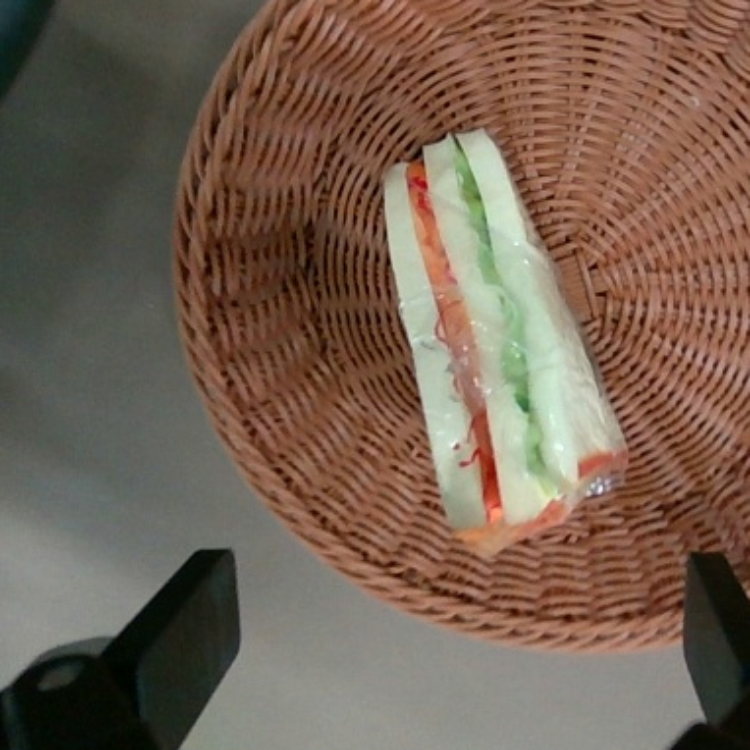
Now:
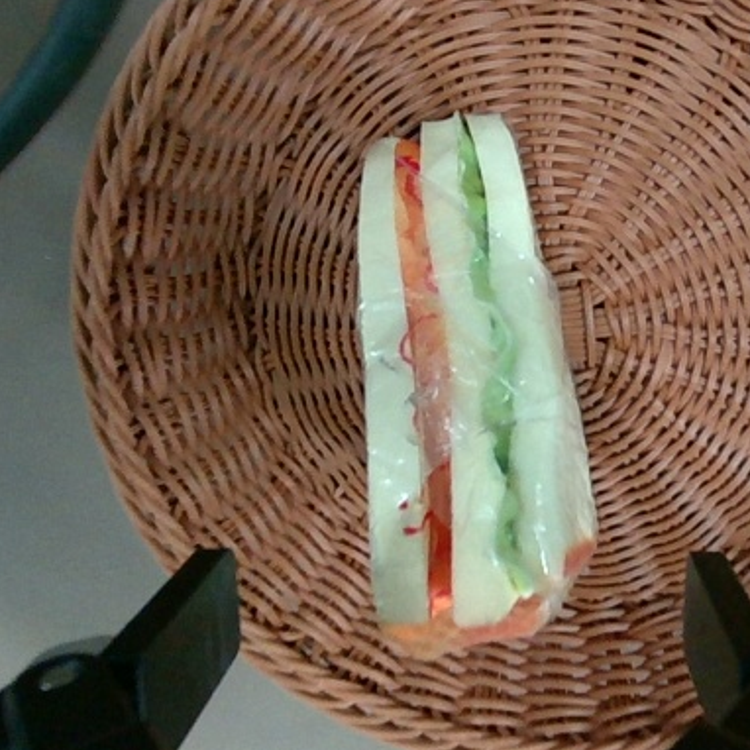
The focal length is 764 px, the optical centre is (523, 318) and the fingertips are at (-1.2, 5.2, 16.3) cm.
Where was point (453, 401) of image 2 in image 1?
[480, 364]
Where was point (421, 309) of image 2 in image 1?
[446, 298]
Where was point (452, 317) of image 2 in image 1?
[470, 300]
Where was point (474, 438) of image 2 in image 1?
[499, 389]
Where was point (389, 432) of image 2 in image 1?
[437, 396]
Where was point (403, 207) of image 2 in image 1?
[419, 220]
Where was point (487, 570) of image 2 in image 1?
[523, 482]
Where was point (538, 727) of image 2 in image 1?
[604, 611]
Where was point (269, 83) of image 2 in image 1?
[298, 137]
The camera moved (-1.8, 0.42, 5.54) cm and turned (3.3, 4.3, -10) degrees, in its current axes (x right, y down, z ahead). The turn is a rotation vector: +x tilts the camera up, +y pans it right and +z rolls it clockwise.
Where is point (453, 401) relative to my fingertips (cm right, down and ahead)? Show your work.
Match in image 1: (480, 364)
Lens distortion: small
Without the rotation = (480, 364) rotated by (-3.3, -4.3, 10) degrees = (411, 395)
Shift in x = 411 - 453 = -42 px
Pixels from centre = 411 - 523 = -112 px
Depth = (focal length * move right - pixels from centre * move ahead) / shift = (764 * (-1.8) - (-112) * 5.54) / (-42) = (-1375.2 - (-620.48)) / (-42) = -754.72 / (-42) = 18.0 cm
Right of the camera = (x - centre x) * depth / focal length = (453 - 523) * 18.0 / 764 = -1.6 cm
Down from the camera = (y - centre y) * depth / focal length = (401 - 318) * 18.0 / 764 = 2.0 cm
From the fingertips = (right, down, depth) - fingertips = (-1.6, 2.0, 18.0) - (-1.2, 5.2, 16.3) = (-0.4, -3.2, 1.7) cm
Would closing now pinch that exact spot? no
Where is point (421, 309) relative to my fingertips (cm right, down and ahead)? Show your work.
Match in image 1: (446, 298)
Lens distortion: small
Without the rotation = (446, 298) rotated by (-3.3, -4.3, 10) degrees = (389, 324)
Shift in x = 389 - 421 = -32 px
Pixels from centre = 389 - 523 = -134 px
Depth = (focal length * move right - pixels from centre * move ahead) / shift = (764 * (-1.8) - (-134) * 5.54) / (-32) = (-1375.2 - (-742.36)) / (-32) = -632.84 / (-32) = 19.8 cm
Right of the camera = (x - centre x) * depth / focal length = (421 - 523) * 19.8 / 764 = -2.6 cm
Down from the camera = (y - centre y) * depth / focal length = (309 - 318) * 19.8 / 764 = -0.2 cm
From the fingertips = (right, down, depth) - fingertips = (-2.6, -0.2, 19.8) - (-1.2, 5.2, 16.3) = (-1.4, -5.4, 3.5) cm
Would closing now pinch that exact spot? no
